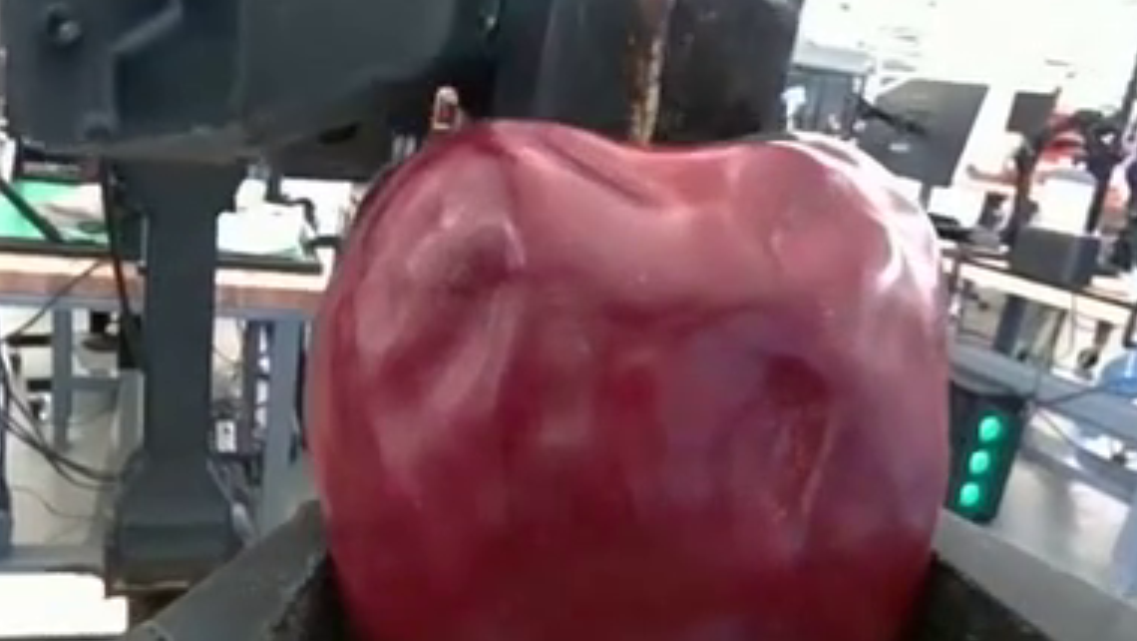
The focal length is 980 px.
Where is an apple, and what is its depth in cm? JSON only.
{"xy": [626, 480], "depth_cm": 7.4}
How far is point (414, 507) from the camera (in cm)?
7.9
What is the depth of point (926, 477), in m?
0.080
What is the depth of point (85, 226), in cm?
210.7
